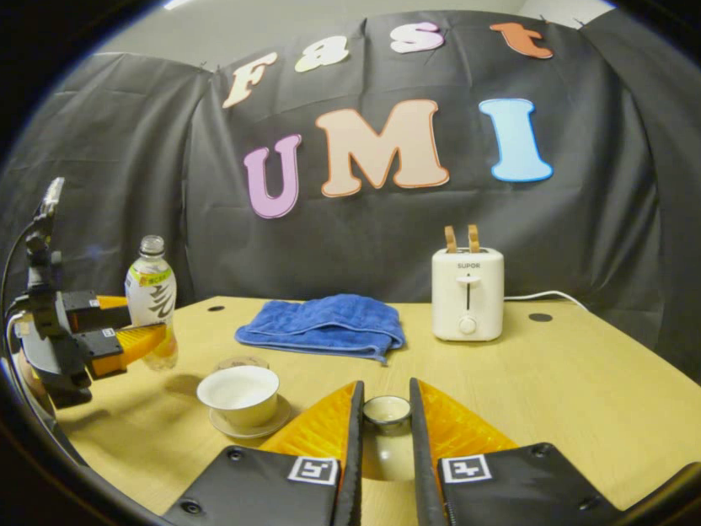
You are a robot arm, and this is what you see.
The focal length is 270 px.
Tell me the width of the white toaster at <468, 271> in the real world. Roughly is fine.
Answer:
About 0.12m.
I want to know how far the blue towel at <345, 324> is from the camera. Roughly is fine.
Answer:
It's roughly 0.44m from the lens.
